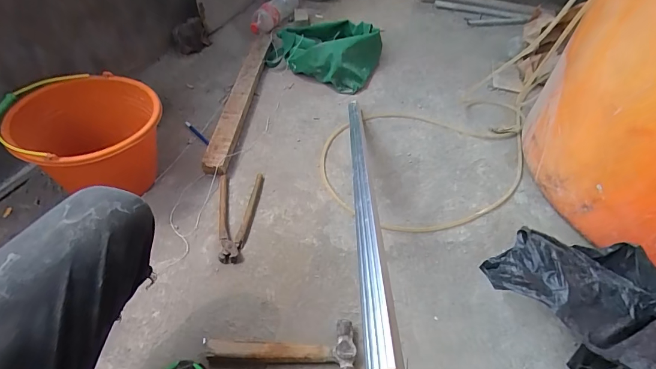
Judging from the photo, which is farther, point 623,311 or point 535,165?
point 535,165

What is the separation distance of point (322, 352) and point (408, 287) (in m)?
0.22

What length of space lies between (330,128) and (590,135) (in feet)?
2.02

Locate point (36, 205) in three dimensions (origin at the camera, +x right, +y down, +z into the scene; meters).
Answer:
(-0.664, 0.048, 0.849)

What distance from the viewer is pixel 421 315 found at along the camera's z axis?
712 millimetres

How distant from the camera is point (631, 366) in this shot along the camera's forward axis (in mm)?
541

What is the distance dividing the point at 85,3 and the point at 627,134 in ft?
4.37

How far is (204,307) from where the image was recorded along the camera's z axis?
0.71 metres

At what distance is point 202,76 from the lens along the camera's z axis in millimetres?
1322

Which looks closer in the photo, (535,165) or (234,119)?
(535,165)

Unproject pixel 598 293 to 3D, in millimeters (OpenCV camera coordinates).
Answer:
(450, 182, 625)

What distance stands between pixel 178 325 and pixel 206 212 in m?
0.26

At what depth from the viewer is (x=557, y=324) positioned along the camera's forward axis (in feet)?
2.32

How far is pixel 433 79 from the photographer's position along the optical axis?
1.23 meters

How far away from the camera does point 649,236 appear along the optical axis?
693 mm

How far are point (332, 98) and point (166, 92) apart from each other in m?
0.54

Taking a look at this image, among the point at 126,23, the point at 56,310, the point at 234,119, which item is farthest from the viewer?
the point at 126,23

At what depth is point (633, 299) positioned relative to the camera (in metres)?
0.62

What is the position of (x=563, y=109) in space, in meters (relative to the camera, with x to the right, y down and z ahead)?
(0.511, -0.163, 0.813)

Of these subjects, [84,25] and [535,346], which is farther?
[84,25]

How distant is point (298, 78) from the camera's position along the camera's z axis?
125.6 centimetres

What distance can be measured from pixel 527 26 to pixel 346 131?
0.72 meters

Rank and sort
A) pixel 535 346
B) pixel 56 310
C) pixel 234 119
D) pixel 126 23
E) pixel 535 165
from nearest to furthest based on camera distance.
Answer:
pixel 56 310
pixel 535 346
pixel 535 165
pixel 234 119
pixel 126 23
